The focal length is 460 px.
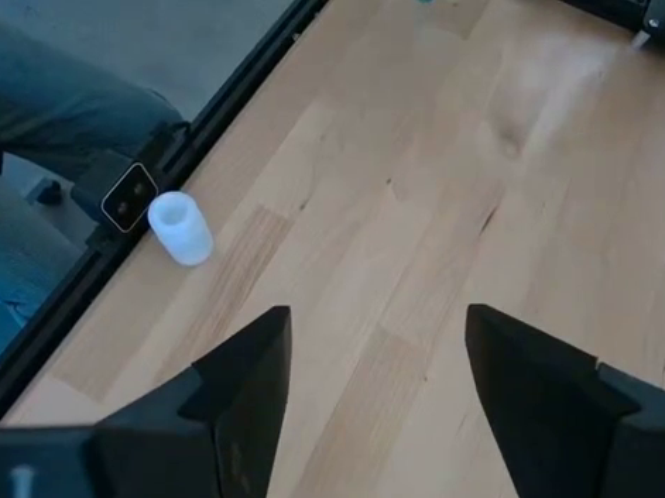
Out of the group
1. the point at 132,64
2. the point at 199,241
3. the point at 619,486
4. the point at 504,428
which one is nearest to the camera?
the point at 619,486

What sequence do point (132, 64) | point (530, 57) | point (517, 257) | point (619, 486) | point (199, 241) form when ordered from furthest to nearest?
point (132, 64) > point (530, 57) > point (517, 257) > point (199, 241) > point (619, 486)

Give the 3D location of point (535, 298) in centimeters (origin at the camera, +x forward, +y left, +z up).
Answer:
(35.4, -15.9, -3.9)

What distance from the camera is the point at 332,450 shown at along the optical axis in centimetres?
30.8

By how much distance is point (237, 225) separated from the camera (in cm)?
36.9

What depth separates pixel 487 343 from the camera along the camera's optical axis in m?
0.101

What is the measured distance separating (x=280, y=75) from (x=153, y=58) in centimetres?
109.1

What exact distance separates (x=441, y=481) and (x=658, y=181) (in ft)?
1.063

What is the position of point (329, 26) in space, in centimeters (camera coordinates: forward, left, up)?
(45.5, 0.3, 22.2)

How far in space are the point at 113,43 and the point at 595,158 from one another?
4.572ft

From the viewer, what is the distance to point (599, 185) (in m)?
0.396

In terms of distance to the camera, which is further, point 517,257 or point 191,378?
point 517,257

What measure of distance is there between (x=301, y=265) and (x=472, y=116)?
21.4 cm

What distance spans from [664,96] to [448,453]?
0.404m

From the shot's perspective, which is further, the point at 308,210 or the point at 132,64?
the point at 132,64

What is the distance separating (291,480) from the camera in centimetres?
30.1

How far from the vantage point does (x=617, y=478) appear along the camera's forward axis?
60 mm

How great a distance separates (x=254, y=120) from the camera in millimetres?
408

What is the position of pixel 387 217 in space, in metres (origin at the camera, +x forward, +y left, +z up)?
(0.375, -0.045, 0.026)

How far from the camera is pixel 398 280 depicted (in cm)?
35.5

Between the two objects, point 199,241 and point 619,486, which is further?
point 199,241

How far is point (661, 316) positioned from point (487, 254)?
14.4cm

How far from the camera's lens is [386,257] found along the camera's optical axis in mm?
362
